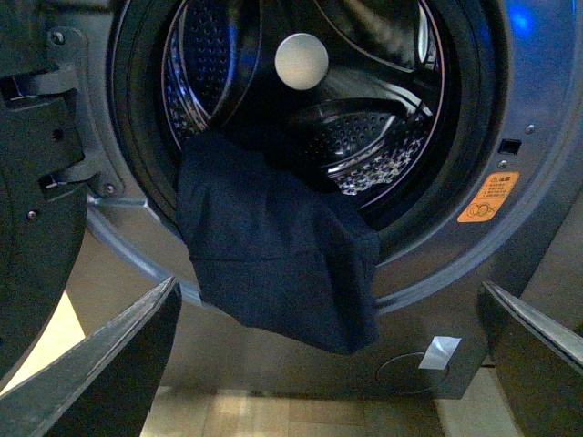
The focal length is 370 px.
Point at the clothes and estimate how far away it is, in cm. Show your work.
Pixel: (274, 247)
Edges: (178, 201), (374, 301)
Size in pixels = √((374 - 178)² + (301 - 201)²) = 220 px
Actual size ≈ 26.3 cm
Distance = focal length · actual size / size in pixels = 370 · 26.3 / 220 = 44.2 cm
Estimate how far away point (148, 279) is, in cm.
47.2
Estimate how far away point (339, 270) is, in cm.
43.4
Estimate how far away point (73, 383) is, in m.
0.062
